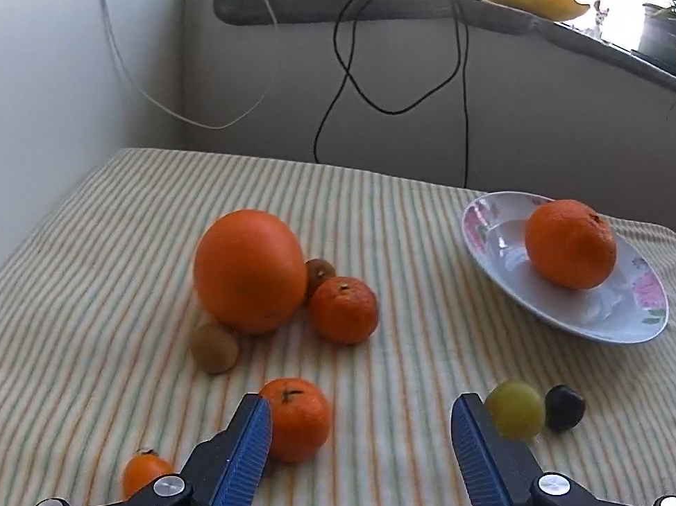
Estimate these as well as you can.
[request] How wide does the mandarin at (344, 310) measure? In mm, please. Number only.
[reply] 39
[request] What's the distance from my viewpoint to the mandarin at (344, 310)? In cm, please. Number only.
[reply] 22.8
